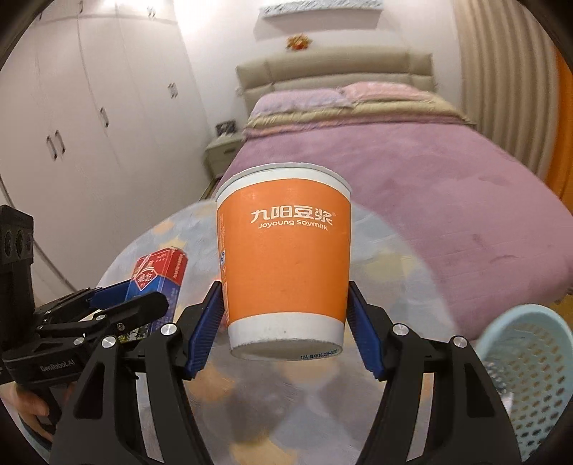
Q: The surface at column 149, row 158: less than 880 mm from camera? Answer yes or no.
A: no
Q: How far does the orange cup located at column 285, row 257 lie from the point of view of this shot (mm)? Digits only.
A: 94
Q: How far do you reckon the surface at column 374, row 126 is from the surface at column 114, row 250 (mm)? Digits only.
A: 1727
